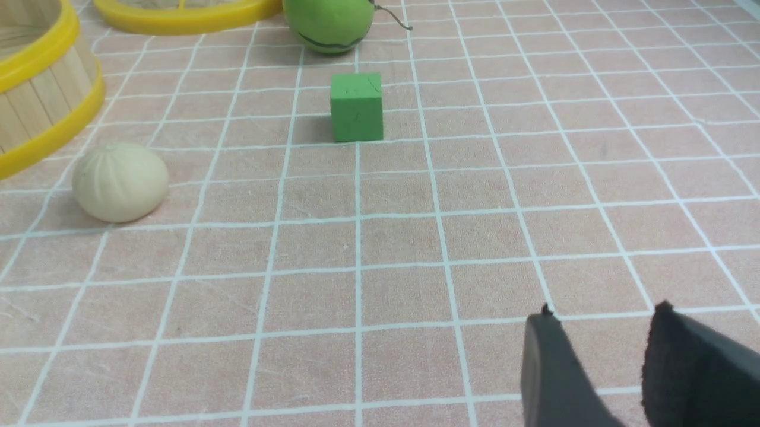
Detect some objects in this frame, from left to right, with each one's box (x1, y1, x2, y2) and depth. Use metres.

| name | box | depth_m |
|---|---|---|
| yellow rimmed wooden basket | [0, 0, 106, 179] | 0.369 |
| white garlic bulb | [72, 143, 169, 223] | 0.308 |
| green cube | [330, 73, 384, 142] | 0.358 |

